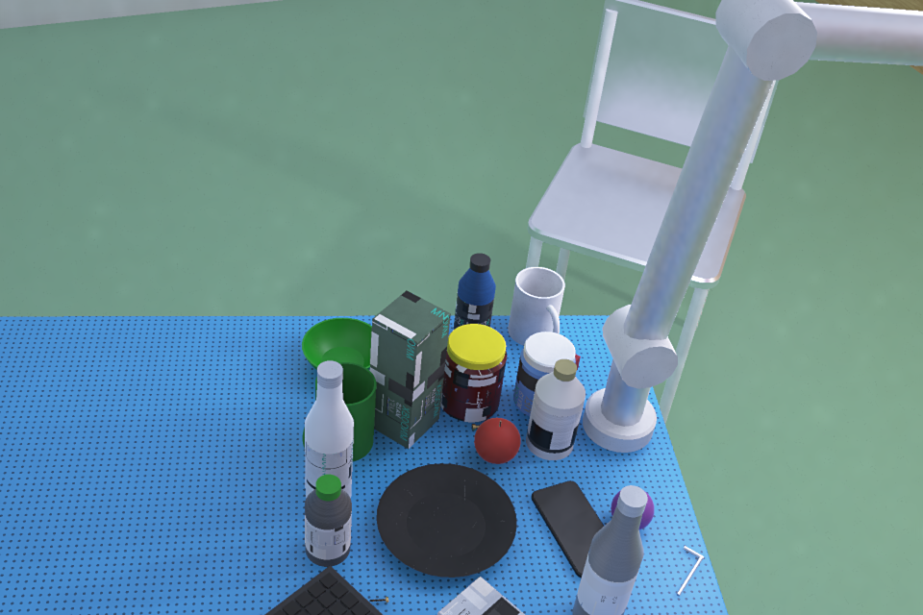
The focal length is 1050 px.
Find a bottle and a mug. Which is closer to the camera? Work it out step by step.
Bottle: pixel (329, 431), depth ~ 127.5 cm
Mug: pixel (533, 307), depth ~ 159.2 cm
Comparison: 127.5 < 159.2
Closer: bottle
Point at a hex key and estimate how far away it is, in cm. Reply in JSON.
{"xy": [692, 570], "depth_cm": 134.8}
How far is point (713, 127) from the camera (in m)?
1.185
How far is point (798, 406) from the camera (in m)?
2.654
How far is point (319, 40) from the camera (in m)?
3.885
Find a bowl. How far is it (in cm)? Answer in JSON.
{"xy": [338, 342], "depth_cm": 160.1}
